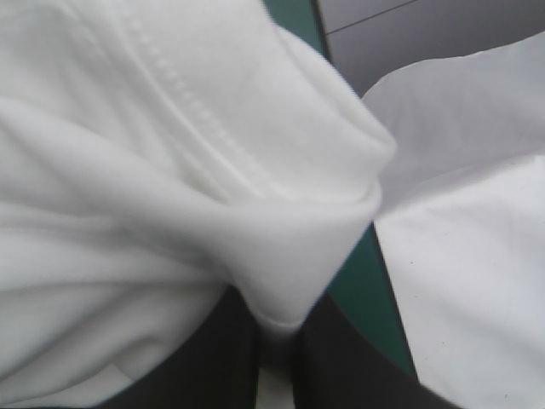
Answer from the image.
camera-to-pixel (299, 369) distance - 9.0 cm
pixel (209, 385) depth (from camera) - 6.5 cm
pixel (240, 388) distance from pixel (299, 369) - 3.0 cm
pixel (387, 362) camera depth - 7.4 cm
